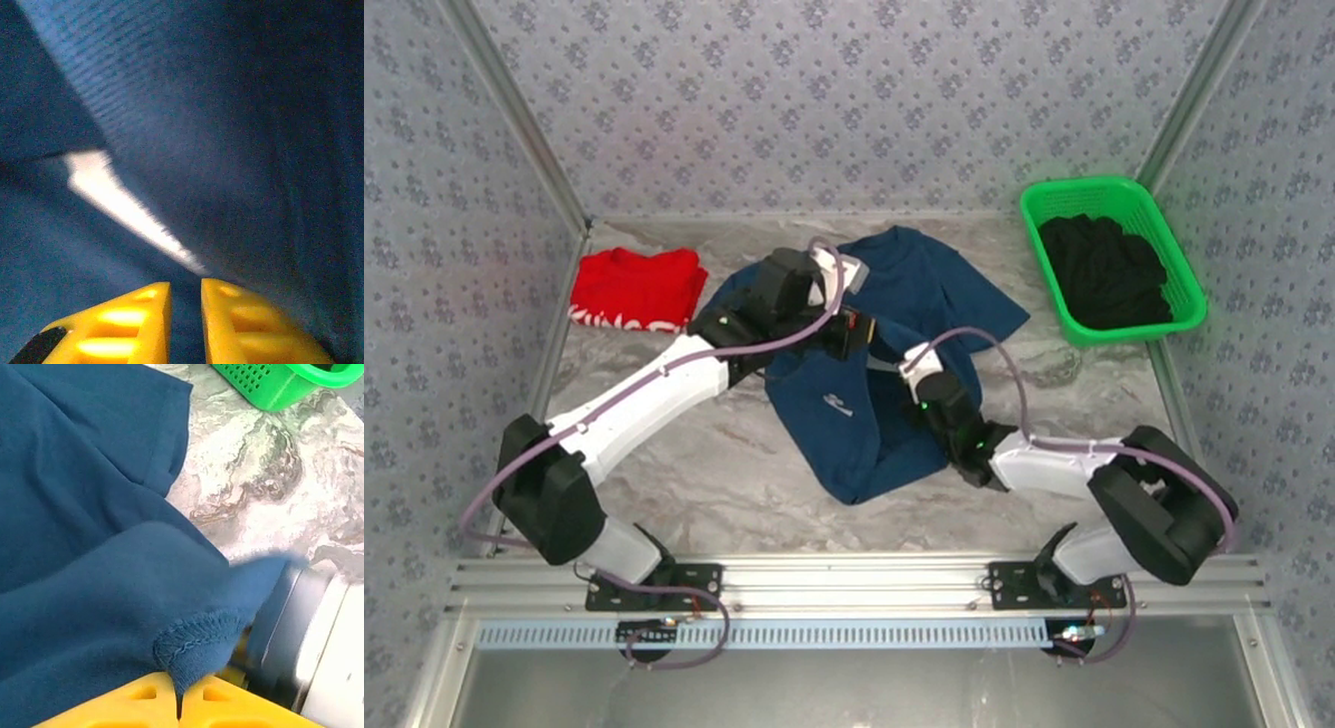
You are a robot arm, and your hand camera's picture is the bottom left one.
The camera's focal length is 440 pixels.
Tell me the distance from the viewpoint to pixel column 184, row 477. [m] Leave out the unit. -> 0.419
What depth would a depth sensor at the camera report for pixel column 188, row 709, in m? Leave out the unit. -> 0.074
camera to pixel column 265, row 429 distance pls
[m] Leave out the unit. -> 0.493
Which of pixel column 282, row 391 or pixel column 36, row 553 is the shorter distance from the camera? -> pixel column 36, row 553
